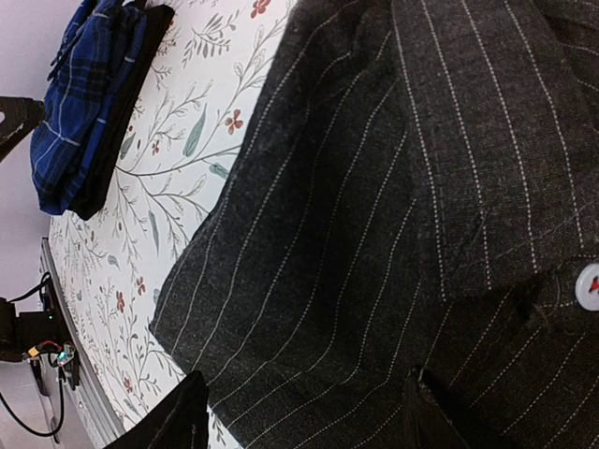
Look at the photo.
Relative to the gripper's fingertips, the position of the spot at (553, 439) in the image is lower.
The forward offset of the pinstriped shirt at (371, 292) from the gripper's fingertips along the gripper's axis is 0.023 m.
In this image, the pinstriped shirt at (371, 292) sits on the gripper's right.
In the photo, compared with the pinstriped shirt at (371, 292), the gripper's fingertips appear lower.
